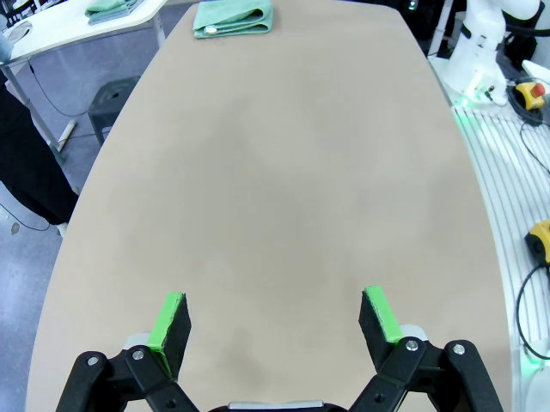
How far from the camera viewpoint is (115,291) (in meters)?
0.335

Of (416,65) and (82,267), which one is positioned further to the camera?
(416,65)

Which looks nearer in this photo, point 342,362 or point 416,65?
point 342,362

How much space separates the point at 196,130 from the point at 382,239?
1.041 ft

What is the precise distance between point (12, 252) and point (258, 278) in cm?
180.9

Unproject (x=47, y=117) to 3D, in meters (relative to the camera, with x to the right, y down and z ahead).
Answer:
(-1.797, -0.753, 1.940)

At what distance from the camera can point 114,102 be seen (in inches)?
49.84

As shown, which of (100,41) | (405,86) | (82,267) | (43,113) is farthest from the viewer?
(100,41)

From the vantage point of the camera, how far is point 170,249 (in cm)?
36.3

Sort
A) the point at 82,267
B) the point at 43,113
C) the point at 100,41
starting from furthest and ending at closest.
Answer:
the point at 100,41 → the point at 43,113 → the point at 82,267

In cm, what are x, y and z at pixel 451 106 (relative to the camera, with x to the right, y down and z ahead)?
(46.0, -27.4, 68.5)

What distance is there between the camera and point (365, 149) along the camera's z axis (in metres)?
0.432

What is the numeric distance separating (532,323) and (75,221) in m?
0.786

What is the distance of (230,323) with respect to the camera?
1.038ft

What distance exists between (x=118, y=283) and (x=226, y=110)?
0.312 meters

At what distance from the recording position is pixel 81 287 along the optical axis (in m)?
0.338

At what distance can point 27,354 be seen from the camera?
41.63 inches

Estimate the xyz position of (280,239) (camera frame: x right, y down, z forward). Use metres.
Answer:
(0.008, 0.033, 0.365)

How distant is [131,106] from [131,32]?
9.268 feet

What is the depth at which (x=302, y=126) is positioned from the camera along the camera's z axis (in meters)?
0.459

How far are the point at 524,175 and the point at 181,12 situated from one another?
3285 millimetres

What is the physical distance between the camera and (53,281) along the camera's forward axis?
341 mm
